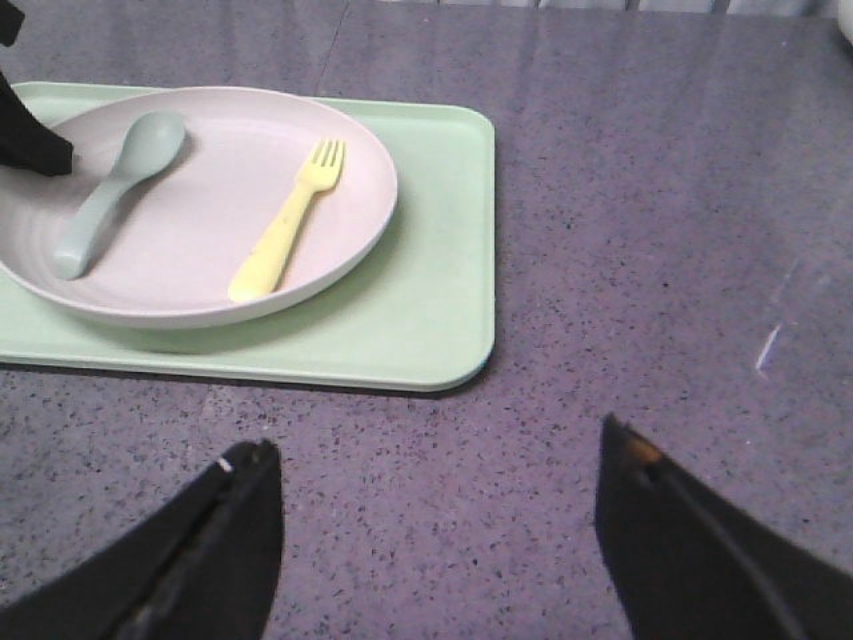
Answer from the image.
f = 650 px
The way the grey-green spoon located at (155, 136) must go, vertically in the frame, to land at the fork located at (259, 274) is down.
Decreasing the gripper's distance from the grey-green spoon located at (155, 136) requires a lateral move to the left.
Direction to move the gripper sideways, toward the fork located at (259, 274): left.
